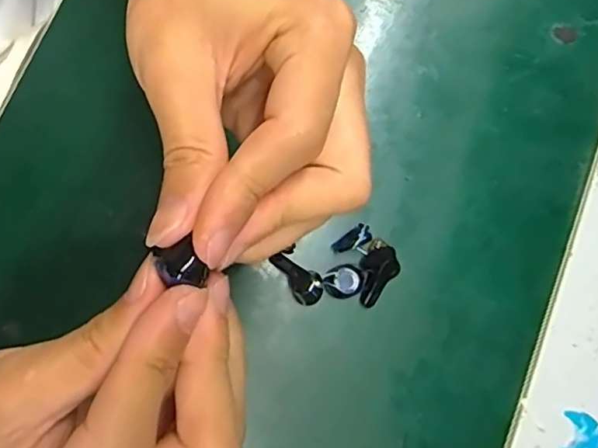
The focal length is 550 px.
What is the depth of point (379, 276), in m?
0.27
